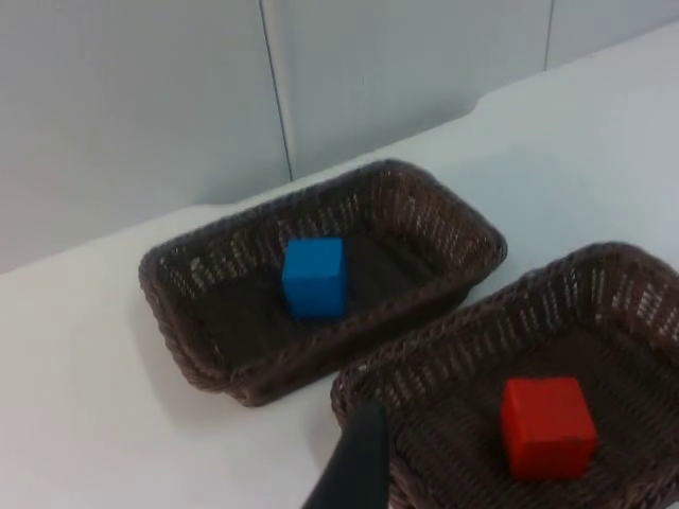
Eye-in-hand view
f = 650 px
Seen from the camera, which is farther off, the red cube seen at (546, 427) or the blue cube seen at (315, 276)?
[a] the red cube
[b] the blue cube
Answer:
[b]
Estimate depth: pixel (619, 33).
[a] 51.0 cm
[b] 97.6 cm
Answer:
[b]
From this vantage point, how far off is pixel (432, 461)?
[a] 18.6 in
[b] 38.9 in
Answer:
[a]
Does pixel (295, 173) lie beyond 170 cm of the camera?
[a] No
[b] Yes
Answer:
[a]
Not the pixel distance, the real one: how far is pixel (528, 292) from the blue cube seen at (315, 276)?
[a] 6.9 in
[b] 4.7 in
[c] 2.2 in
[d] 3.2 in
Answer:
[a]
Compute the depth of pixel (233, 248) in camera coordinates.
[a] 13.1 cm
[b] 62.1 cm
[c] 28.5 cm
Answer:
[b]
